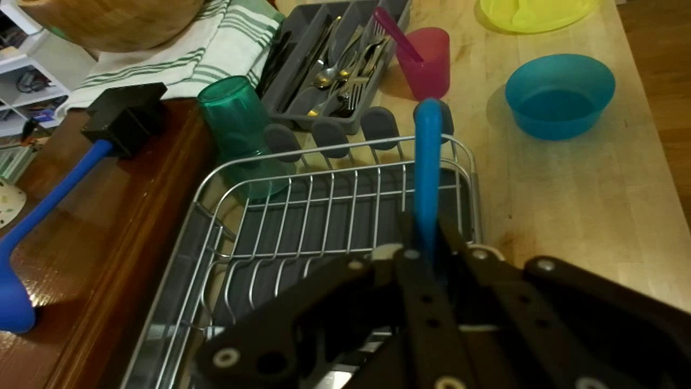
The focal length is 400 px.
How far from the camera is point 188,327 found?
439 millimetres

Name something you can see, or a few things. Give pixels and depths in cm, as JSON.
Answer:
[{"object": "slim blue utensil", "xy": [428, 167], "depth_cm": 14.7}]

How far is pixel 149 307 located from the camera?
1.359 feet

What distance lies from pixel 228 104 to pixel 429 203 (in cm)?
37.0

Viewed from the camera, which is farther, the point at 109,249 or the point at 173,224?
the point at 173,224

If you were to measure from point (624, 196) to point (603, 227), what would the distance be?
0.147 feet

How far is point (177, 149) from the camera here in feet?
1.58

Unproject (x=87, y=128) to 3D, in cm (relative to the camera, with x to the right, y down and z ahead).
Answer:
(-30.4, -7.8, 46.1)

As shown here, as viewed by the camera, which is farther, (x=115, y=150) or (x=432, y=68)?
(x=432, y=68)

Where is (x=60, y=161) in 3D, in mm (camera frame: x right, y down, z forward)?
(-388, -47, 533)

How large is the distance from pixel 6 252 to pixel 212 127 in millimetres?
233

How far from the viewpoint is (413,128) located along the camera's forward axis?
1.916 ft

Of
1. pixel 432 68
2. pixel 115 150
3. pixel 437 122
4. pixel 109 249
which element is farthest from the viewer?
pixel 432 68

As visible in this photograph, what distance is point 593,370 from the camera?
7.2 centimetres

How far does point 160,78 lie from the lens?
548mm

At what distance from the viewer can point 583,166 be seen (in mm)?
462

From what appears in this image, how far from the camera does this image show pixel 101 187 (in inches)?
18.78

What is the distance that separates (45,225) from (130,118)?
6.38 inches
